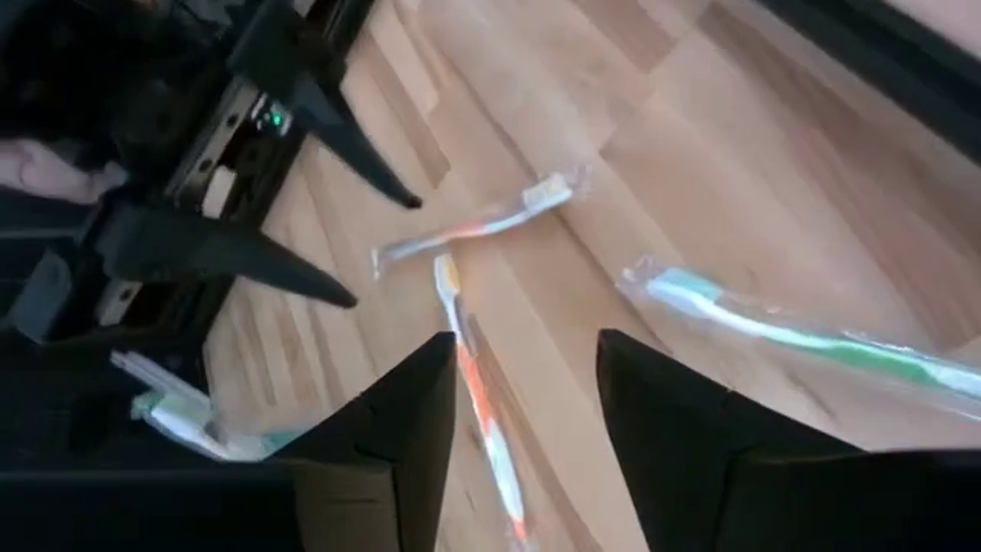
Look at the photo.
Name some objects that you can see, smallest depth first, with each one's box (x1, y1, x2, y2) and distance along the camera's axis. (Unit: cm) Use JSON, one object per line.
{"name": "green and white toothbrush", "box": [633, 268, 981, 399], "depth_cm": 22.4}
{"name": "orange and white toothbrush", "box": [372, 167, 592, 279], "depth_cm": 28.4}
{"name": "orange and white toothbrush", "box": [434, 253, 535, 552], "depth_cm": 34.4}

